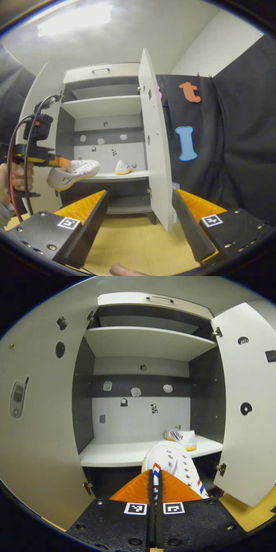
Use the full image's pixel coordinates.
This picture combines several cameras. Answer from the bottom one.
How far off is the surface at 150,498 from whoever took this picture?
76 mm
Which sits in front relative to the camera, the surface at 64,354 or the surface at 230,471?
The surface at 64,354
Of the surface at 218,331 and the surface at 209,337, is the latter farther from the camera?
Yes
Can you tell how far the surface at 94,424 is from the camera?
514 mm
